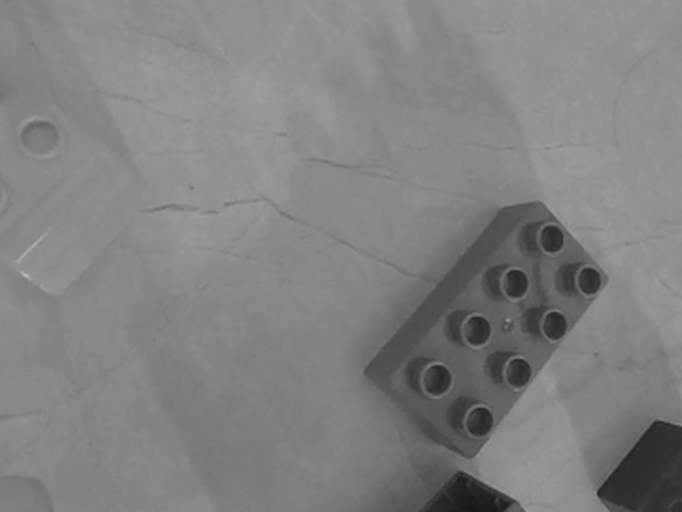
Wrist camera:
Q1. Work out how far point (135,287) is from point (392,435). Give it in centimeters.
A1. 7.7cm.

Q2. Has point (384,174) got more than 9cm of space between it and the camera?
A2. Yep.

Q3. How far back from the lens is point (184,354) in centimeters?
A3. 18.6cm.

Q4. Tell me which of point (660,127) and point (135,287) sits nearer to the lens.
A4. Point (135,287).

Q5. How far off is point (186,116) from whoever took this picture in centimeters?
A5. 18.8cm.

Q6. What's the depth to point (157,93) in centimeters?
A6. 18.6cm.

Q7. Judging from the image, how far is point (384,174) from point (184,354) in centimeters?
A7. 7.0cm.

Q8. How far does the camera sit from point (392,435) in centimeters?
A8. 20.0cm.

